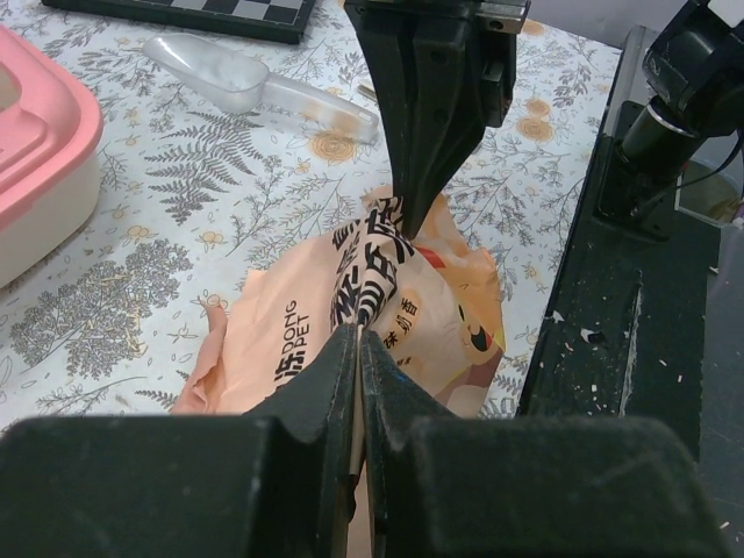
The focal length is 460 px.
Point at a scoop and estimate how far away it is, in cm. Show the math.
Position in the image: (236, 81)
Endpoints: (145, 44), (370, 142)
Size in pixels = sqrt((370 - 145)**2 + (142 - 44)**2) = 245 px
Physical size ~ 24.3 cm
Depth = focal length * physical size / size in pixels = 460 * 24.3 / 245 = 45.6 cm
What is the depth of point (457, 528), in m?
0.033
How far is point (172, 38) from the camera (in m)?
0.445
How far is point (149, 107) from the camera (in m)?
0.450
